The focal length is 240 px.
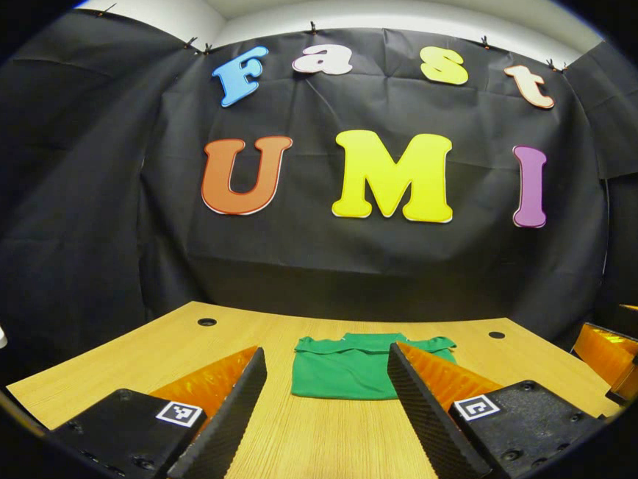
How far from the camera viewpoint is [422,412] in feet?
0.230

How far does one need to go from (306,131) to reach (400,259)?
1.649 feet

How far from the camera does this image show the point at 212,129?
0.689m

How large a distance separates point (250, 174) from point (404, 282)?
0.569 m

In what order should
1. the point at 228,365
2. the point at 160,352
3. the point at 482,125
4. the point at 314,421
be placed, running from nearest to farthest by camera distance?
the point at 228,365, the point at 314,421, the point at 160,352, the point at 482,125

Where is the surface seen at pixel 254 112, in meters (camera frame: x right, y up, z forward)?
(-0.224, 0.488, 0.674)

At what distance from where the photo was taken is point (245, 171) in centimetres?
67.0

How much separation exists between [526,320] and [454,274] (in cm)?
37.8

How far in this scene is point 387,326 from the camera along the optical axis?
58.8cm

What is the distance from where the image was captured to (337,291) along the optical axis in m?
0.620

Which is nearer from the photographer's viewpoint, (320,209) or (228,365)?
(228,365)

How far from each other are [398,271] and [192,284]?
647 mm

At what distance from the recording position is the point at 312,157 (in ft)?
2.090

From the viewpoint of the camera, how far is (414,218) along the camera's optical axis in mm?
591

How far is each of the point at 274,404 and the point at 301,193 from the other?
565 millimetres

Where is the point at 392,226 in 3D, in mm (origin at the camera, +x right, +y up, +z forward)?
(194, 39, 599)

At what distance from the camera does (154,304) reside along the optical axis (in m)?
0.690

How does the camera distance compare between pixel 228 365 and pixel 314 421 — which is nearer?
pixel 228 365

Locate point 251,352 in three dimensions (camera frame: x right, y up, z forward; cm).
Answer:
(-4.4, -7.9, 12.8)

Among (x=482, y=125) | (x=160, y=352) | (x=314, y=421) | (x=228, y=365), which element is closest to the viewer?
(x=228, y=365)

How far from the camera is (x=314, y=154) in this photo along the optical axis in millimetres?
637

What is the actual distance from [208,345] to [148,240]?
50.1 cm

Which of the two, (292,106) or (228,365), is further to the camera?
(292,106)
